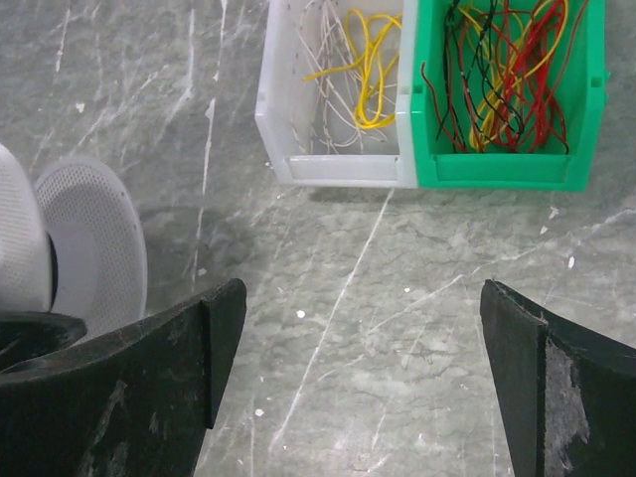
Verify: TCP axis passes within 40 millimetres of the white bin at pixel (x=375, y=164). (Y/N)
N
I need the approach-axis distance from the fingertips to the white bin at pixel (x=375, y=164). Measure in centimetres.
17.6 centimetres
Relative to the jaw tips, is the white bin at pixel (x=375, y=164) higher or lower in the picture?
higher
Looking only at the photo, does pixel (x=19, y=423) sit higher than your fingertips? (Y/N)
N
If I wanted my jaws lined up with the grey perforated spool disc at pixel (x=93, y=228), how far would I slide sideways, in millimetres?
left 228 millimetres
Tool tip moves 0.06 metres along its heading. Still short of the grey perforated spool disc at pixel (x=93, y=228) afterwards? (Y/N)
Y
